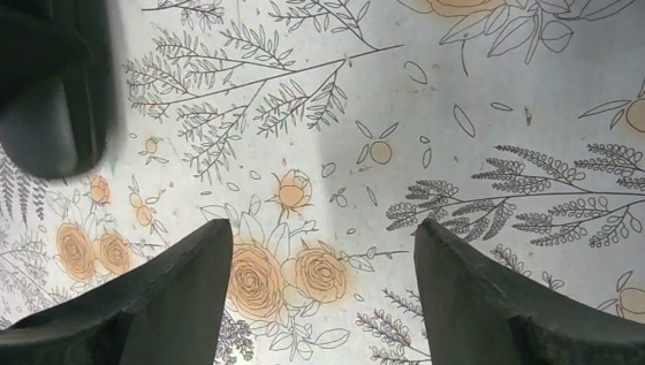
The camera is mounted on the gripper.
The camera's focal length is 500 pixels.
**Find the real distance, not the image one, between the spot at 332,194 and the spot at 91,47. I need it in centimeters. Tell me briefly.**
The distance separating the spot at 332,194 and the spot at 91,47 is roughly 14.6 centimeters.

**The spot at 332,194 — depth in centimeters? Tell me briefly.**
The z-distance from the camera to the spot at 332,194 is 21.1 centimeters.

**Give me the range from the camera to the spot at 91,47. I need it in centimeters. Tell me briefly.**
In this image, the depth of the spot at 91,47 is roughly 24.9 centimeters.

